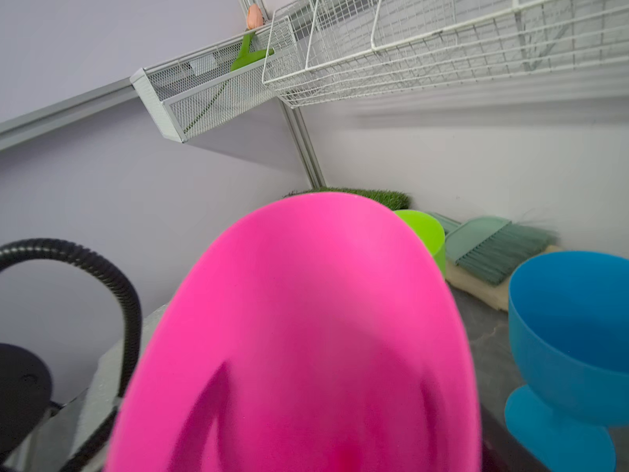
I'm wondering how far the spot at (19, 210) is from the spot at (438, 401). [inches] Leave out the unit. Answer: 24.8
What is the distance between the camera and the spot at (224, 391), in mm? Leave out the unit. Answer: 85
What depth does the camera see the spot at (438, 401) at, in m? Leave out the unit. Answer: 0.069
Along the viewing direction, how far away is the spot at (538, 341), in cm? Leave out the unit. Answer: 14.7
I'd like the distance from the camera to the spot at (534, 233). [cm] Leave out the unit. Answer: 38.0
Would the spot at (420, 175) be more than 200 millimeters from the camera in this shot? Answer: Yep
